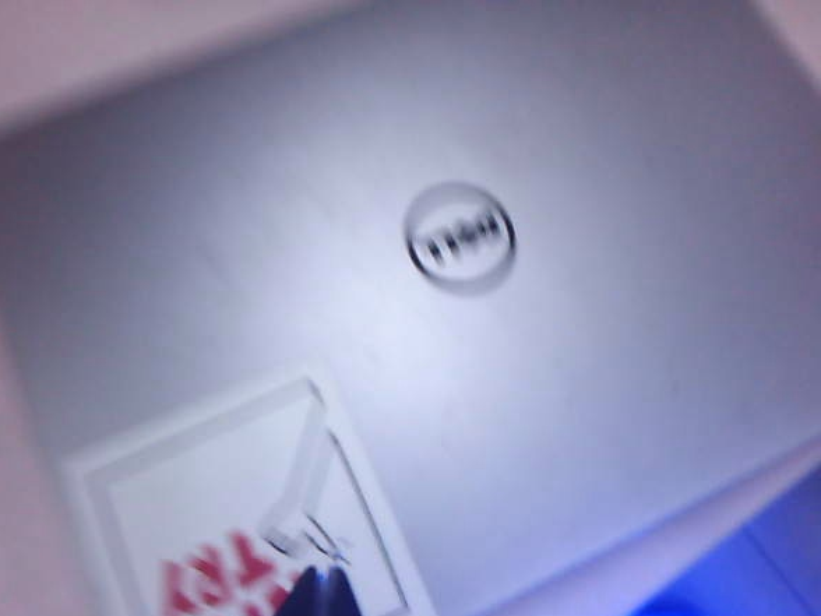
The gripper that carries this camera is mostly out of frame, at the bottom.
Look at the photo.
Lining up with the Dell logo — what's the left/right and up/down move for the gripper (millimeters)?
34 right and 2 up
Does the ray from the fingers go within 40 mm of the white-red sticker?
No
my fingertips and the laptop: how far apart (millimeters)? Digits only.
137
